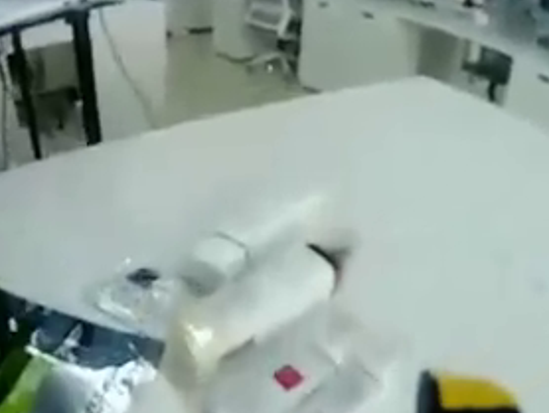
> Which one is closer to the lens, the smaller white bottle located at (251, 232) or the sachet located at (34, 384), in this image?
sachet
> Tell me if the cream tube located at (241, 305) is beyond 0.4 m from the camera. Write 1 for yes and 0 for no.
0
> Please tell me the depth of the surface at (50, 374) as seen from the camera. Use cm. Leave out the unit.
21.9
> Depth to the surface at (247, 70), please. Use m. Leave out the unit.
3.372
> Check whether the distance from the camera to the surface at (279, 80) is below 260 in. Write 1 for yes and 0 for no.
1
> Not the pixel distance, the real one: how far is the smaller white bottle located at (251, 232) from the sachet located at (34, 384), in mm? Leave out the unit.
203
